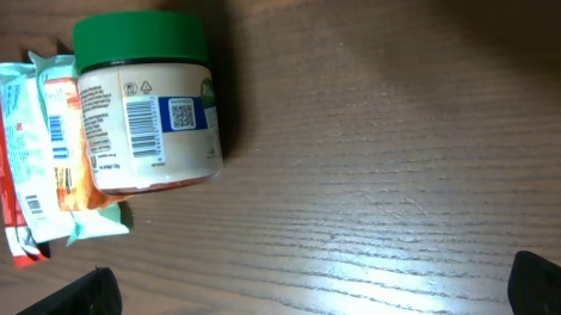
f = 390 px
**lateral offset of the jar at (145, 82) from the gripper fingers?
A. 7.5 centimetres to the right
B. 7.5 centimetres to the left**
B

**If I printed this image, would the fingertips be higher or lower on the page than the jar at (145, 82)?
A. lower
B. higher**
A

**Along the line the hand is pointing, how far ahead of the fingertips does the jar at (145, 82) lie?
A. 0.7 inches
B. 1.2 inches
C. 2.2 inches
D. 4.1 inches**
D

